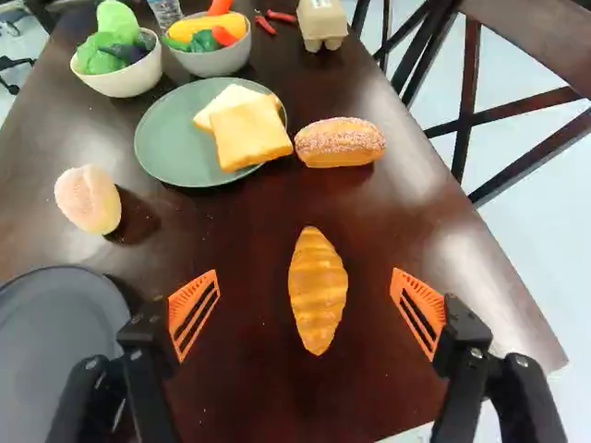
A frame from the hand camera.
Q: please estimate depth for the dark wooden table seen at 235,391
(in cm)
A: approx. 22.6 cm
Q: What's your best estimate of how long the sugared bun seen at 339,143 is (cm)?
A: approx. 12.9 cm
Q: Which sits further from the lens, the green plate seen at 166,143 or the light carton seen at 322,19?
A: the light carton
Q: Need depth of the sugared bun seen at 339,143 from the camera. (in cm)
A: approx. 30.5 cm
